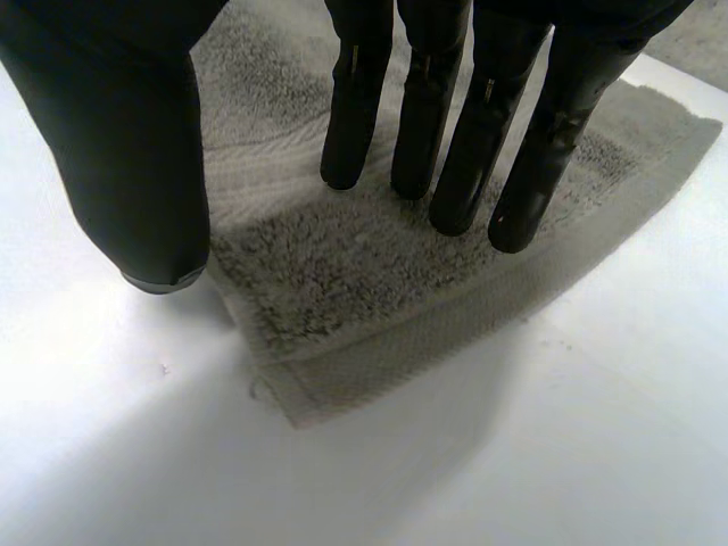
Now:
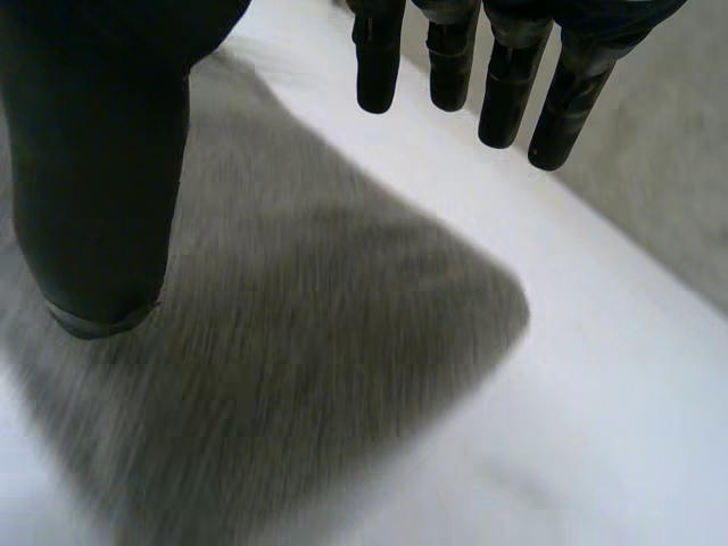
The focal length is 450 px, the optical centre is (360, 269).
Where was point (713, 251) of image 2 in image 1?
[699, 18]
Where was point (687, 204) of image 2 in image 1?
out of view
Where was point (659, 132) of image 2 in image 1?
out of view
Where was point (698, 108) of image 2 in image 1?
out of view
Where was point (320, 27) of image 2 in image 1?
out of view
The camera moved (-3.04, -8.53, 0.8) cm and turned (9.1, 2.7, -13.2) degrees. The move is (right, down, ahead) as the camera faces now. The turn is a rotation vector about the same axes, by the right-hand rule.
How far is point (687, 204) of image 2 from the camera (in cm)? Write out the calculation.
Same point in image 1: out of view, so can't triangulate
Depth by eye ≈ 54.7 cm
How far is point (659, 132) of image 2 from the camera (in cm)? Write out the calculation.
Same point in image 1: out of view, so can't triangulate
Depth by eye ≈ 55.7 cm
